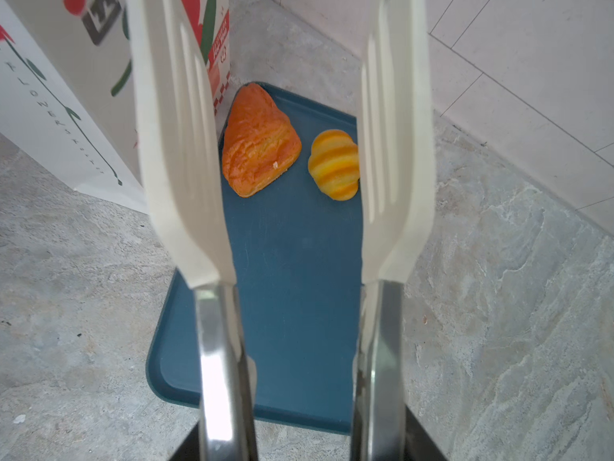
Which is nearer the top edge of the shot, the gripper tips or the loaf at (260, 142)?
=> The loaf at (260, 142) is nearer the top of the shot than the gripper tips.
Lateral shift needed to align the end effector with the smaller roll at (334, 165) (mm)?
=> Around 44 mm right.
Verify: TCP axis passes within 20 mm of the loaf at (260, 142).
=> No
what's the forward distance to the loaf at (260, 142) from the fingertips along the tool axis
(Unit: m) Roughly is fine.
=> 0.27 m in the pointing direction.
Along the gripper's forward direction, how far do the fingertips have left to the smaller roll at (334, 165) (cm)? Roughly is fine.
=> Close to 27 cm.
